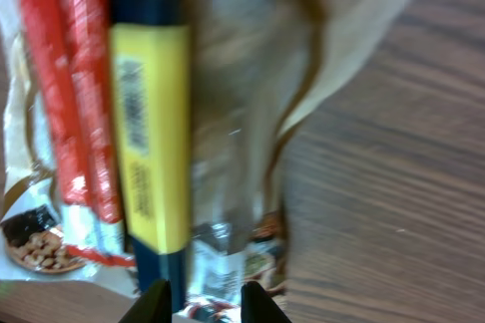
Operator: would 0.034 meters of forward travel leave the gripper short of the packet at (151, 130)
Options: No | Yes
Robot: No
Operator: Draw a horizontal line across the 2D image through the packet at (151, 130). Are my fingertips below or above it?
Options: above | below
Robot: below
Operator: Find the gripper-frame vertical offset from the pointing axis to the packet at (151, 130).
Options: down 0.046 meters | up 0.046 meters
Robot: up 0.046 meters
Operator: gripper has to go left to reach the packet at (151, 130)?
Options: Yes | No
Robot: Yes
